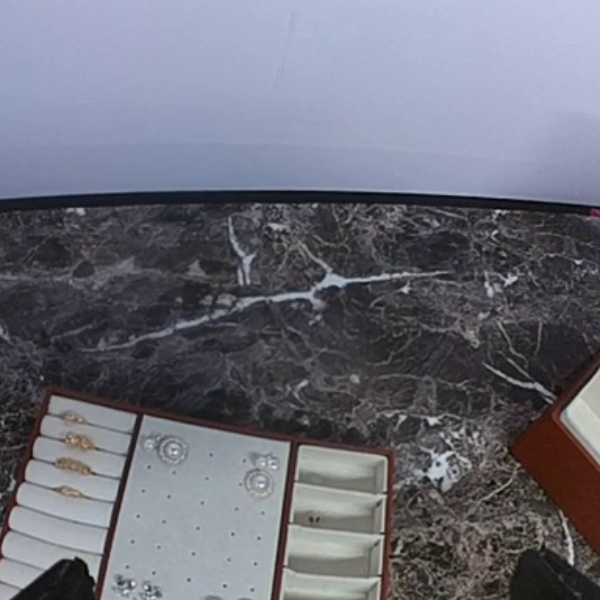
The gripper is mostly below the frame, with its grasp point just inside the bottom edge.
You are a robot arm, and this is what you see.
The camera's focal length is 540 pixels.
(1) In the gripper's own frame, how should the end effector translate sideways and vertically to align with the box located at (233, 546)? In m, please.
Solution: 0.036 m to the left, 0.135 m down
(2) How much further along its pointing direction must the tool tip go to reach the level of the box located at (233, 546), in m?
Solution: roughly 0.128 m
